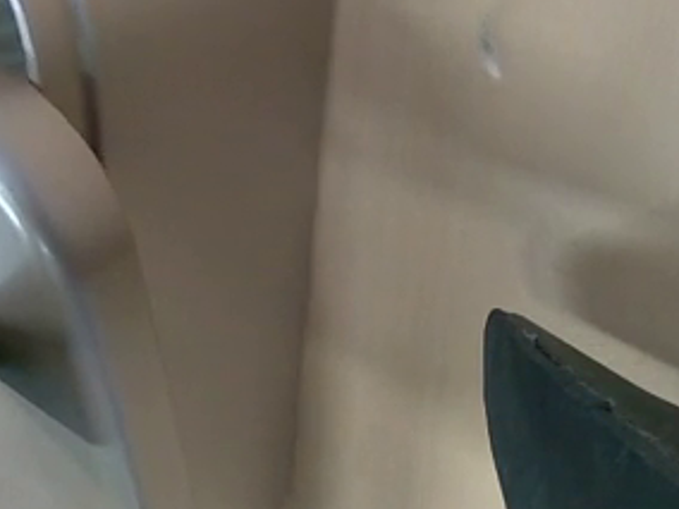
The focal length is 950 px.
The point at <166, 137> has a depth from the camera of 13.5 cm.
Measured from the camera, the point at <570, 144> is 14.3 cm away.
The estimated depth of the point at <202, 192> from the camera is 15.0 cm.
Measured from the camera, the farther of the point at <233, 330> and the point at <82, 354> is the point at <233, 330>.
